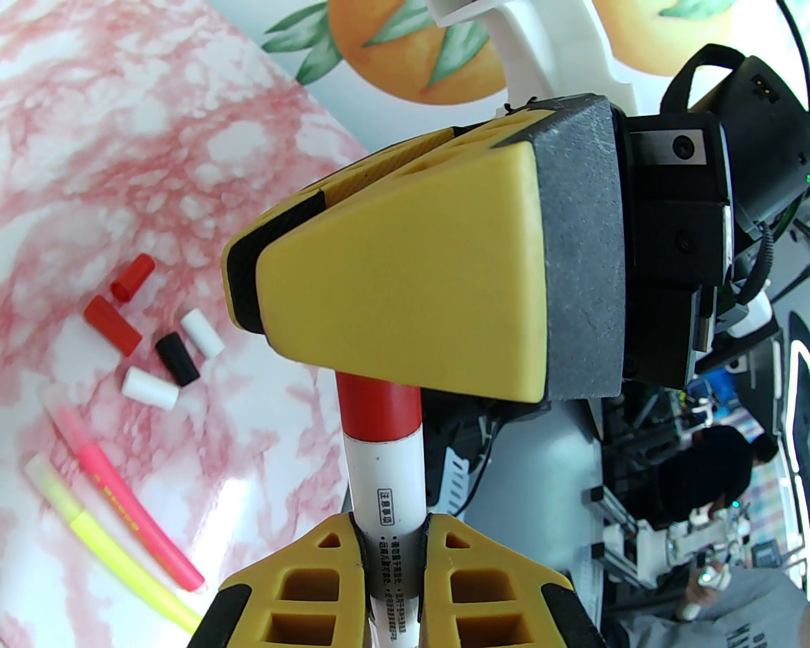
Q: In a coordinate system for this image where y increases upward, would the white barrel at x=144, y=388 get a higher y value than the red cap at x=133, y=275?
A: No.
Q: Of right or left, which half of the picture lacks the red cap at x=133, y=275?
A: Right.
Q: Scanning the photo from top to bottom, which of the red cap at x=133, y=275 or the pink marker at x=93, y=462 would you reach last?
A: The pink marker.
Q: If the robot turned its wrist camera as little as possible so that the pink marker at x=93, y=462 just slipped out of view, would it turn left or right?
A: Right.
